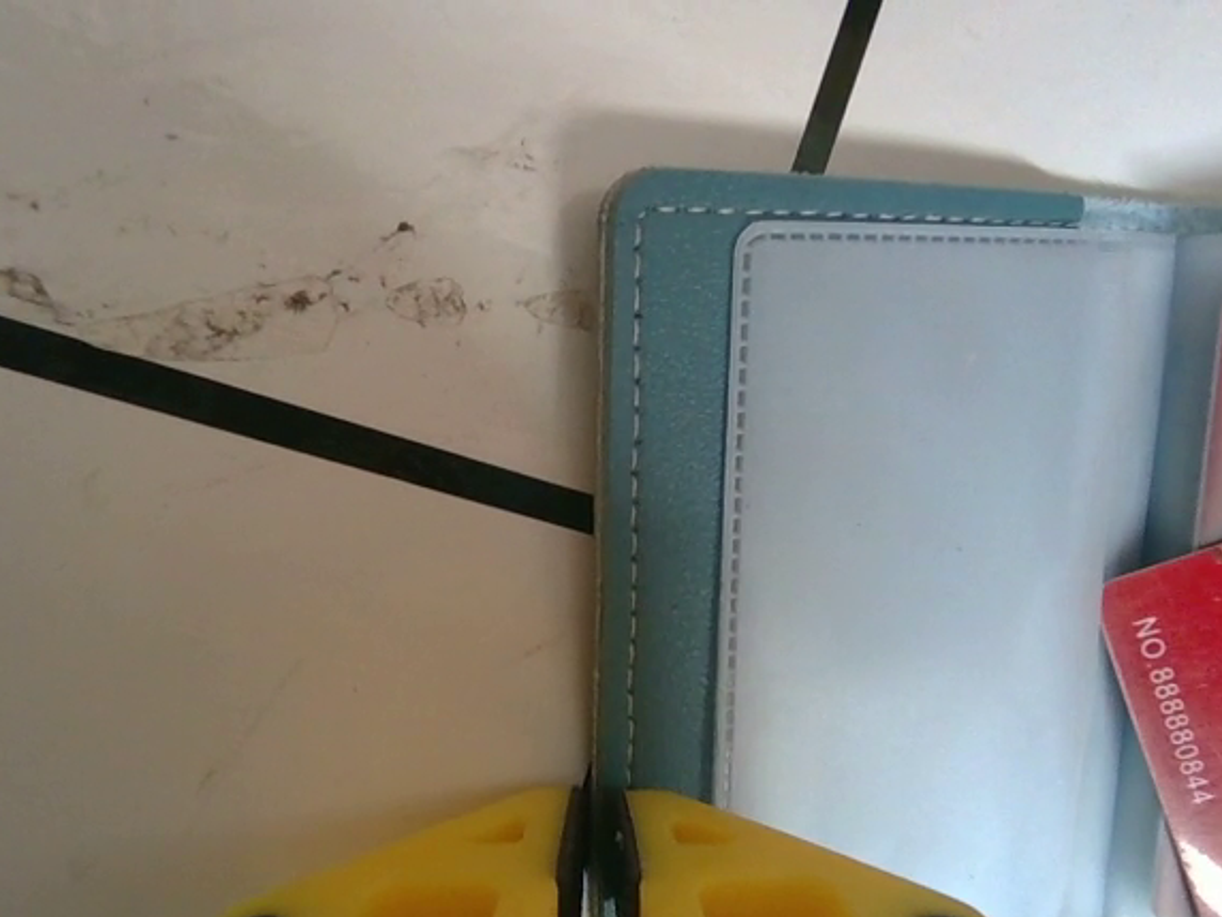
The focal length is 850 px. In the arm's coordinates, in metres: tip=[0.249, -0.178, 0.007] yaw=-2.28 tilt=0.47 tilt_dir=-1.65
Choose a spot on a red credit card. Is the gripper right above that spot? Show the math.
Red credit card: pixel (1186, 620)
Spot straight below the gripper: (600, 826)
Offset right in the image ≈ 0.076 m
Offset up in the image ≈ 0.018 m
Image right, in the arm's axes = (cos(yaw), sin(yaw)) = (cos(-2.28), sin(-2.28)) = (-0.651, -0.759)
Image up, in the arm's axes = (-sin(yaw), cos(yaw)) = (0.759, -0.651)
Move = offset right * image right + offset up * image up = 0.076 * (-0.651, -0.759) + 0.018 * (0.759, -0.651) = (-0.036, -0.069) m
Goal = tip + move = (0.249, -0.178) + (-0.036, -0.069) = (0.213, -0.247) m
Length of the move = sqrt((-0.036)^2 + (-0.069)^2) = 0.078 m
Lined up (within 0.02 m)? 0.078 >= 0.02, so no
